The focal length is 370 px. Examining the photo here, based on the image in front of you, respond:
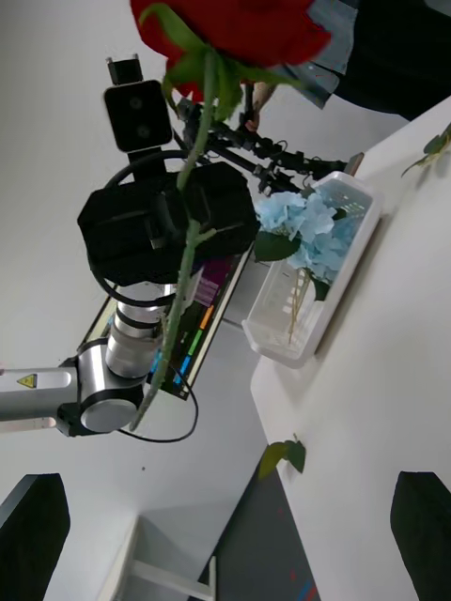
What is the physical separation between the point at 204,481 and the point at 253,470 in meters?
0.37

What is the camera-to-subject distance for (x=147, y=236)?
0.24m

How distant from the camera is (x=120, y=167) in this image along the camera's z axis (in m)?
2.33

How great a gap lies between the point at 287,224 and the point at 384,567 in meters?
0.52

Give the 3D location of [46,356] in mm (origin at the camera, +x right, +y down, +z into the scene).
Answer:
(-1190, 374, 2513)

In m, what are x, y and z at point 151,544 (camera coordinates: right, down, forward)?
(-0.529, 1.865, 2.809)

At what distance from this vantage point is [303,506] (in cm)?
52.9

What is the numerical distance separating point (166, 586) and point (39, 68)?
349.9 centimetres

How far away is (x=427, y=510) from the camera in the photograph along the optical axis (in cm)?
8.1

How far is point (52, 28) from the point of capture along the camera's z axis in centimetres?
219.0

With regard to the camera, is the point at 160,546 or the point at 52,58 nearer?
the point at 52,58

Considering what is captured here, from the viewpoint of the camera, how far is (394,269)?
0.56 metres

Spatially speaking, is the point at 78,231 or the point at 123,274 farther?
the point at 78,231

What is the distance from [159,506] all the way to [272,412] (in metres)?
2.40

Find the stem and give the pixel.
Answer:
[186,259]

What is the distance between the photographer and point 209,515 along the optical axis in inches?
109.95

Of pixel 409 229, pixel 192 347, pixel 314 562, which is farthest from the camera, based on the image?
pixel 192 347

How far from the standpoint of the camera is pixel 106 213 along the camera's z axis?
23.6 cm
